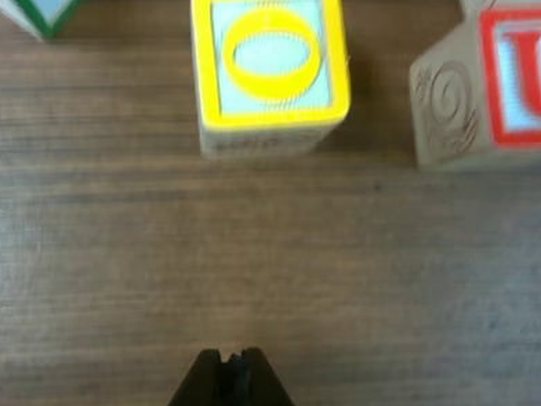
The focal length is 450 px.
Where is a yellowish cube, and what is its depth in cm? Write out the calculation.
Pixel: (268, 18)
Endpoints: (194, 69), (347, 59)
Size in pixels = sqrt((347 - 194)^2 + (69 - 59)^2) = 153 px
Actual size: about 3.0 cm
Distance from the camera = focal length * actual size / size in pixels = 450 * 3.0 / 153 = 8.8 cm
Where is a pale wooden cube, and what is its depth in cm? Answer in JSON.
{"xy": [516, 87], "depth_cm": 9.1}
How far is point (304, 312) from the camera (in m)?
0.117
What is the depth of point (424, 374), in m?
0.118
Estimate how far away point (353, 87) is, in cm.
12.0
